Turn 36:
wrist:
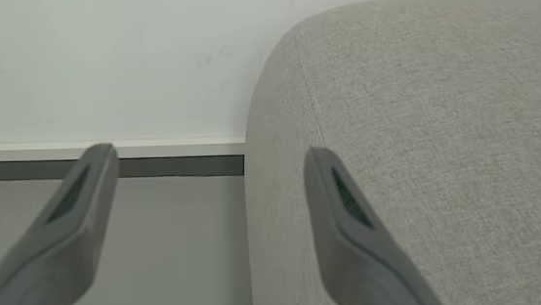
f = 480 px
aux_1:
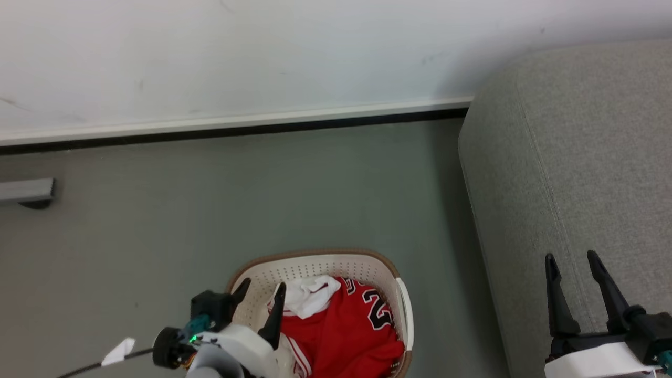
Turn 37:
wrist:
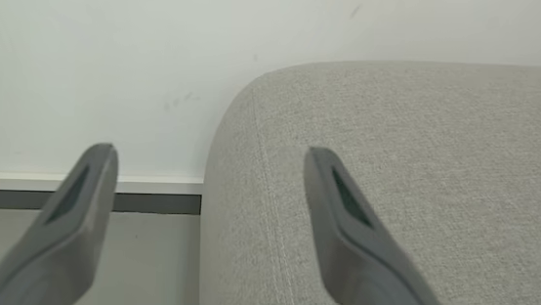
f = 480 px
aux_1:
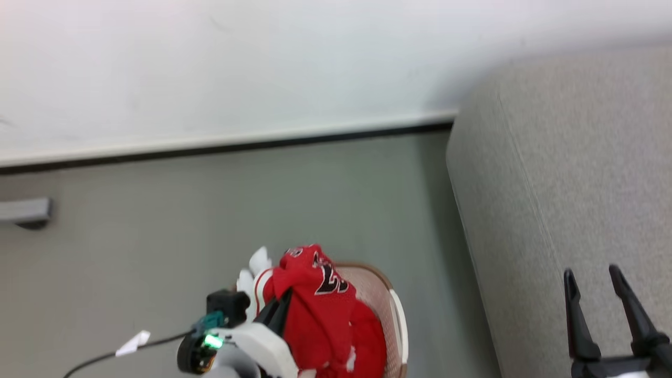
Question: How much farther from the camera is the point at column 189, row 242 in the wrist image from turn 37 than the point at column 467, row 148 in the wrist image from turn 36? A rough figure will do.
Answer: 43 cm

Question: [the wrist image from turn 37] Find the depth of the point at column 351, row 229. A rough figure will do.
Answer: about 9 cm

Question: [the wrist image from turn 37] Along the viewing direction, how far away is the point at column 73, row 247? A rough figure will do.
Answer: about 8 cm

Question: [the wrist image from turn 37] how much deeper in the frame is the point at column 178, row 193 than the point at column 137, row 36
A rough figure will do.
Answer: about 15 cm

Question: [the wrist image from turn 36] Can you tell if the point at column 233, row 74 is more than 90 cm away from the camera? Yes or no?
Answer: no

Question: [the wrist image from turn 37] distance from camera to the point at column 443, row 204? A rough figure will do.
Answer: about 30 cm

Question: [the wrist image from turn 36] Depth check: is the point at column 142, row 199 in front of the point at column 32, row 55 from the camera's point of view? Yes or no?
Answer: no

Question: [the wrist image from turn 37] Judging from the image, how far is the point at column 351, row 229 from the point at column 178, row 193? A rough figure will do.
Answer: about 65 cm

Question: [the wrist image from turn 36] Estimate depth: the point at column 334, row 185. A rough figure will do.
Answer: about 10 cm

